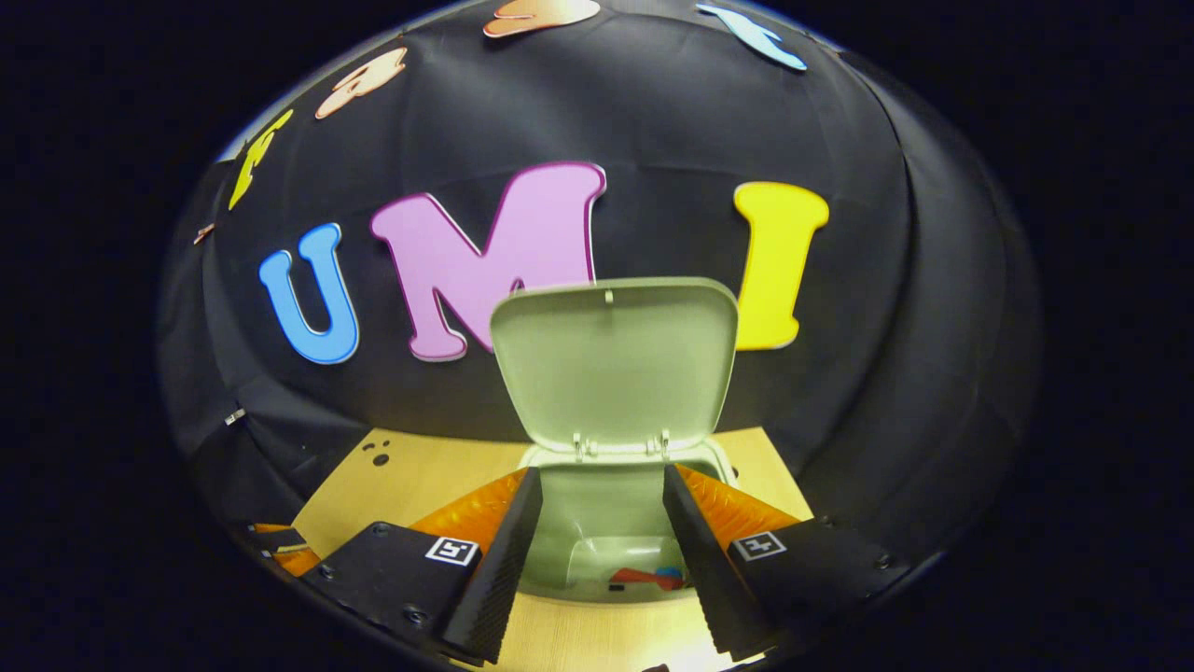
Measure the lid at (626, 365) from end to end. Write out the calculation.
True size ~ 19.3 cm
Edge pixels: (503, 377), (733, 356)
Size in the image = sqrt((733 - 503)**2 + (377 - 356)**2) = 231 px
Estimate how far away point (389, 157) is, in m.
0.267
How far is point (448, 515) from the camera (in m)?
0.088
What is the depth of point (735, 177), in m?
0.297
